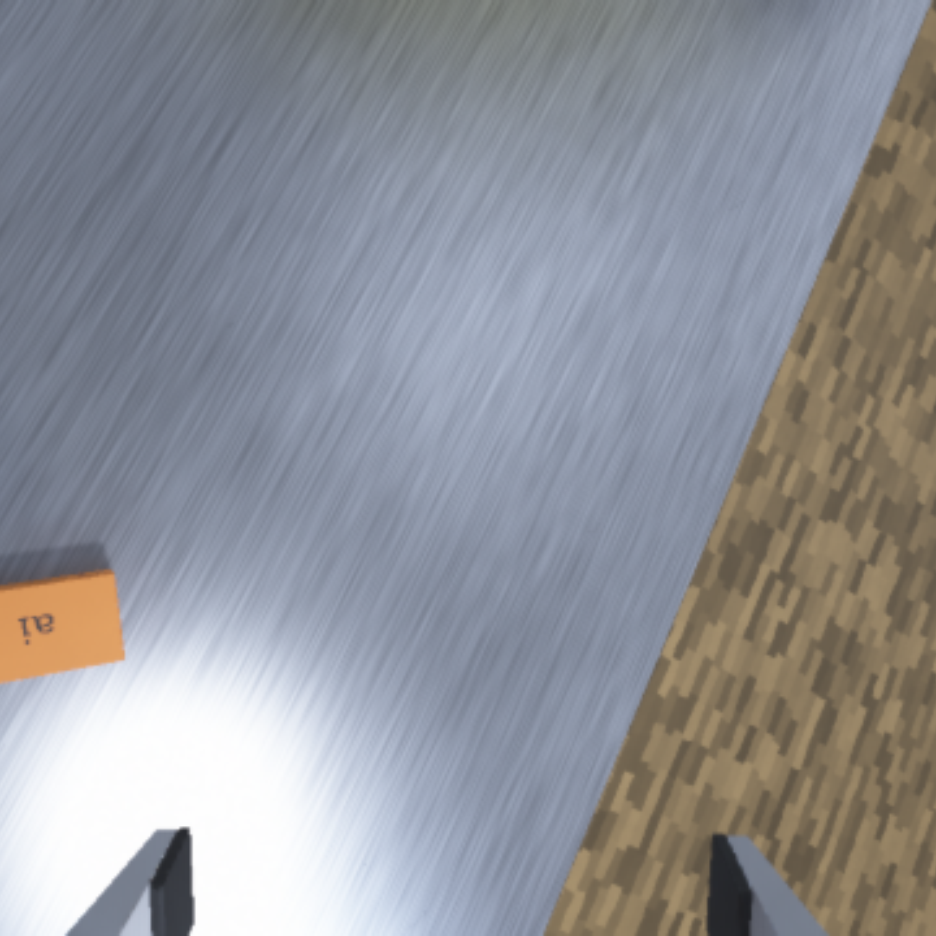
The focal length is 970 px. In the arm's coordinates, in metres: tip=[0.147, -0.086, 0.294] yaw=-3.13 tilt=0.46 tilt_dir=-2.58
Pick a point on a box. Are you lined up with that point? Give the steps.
Box: at (16, 630)
Where the gripper would land: (173, 622)
Gap right in the picture ≈ -0.064 m
Gap up in the picture ≈ 0.001 m
Picture right, in the arm's axes = (cos(yaw), sin(yaw)) = (cos(-3.13), sin(-3.13)) = (-1.000, -0.012)
Picture up, in the arm's axes = (-sin(yaw), cos(yaw)) = (0.012, -1.000)
Move = gap right × picture right + gap up × picture up = -0.064 × (-1.000, -0.012) + 0.001 × (0.012, -1.000) = (0.064, 0.000) m
Target = tip + move = (0.147, -0.086) + (0.064, 0.000) = (0.211, -0.086) m
Length of the move = √(0.064² + 0.000²) = 0.064 m
Lined up (within 0.02 m)? 0.064 ≥ 0.02, so no
